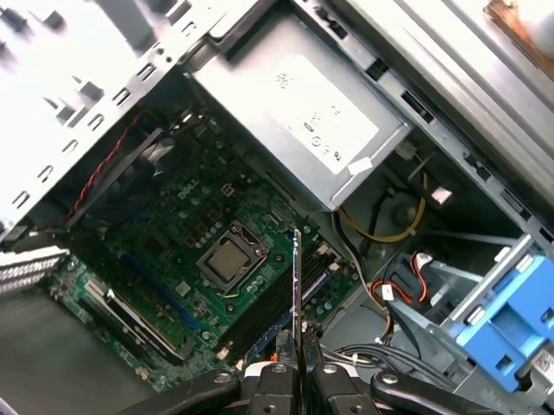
the CPU socket seen at (x=237, y=252) width (real) = 6.6cm.
the CPU socket seen at (x=237, y=252) distance from viewpoint = 36.4cm.
